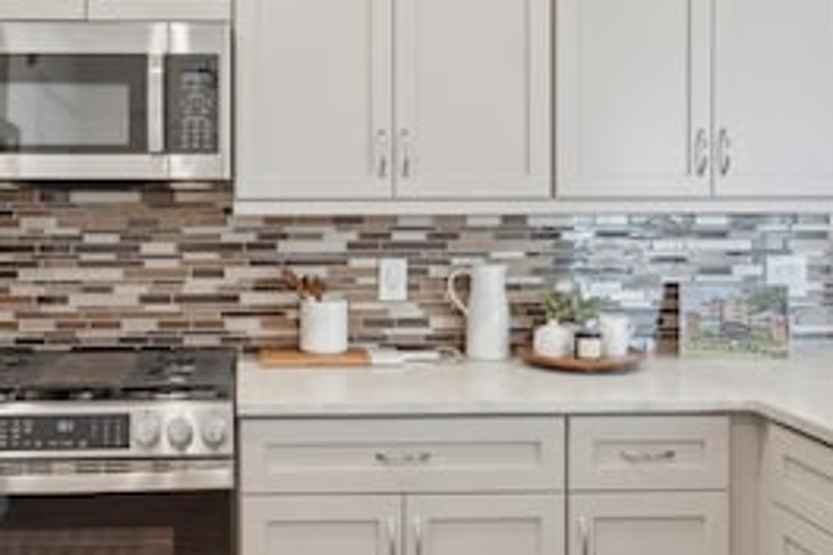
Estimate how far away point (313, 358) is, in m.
2.996
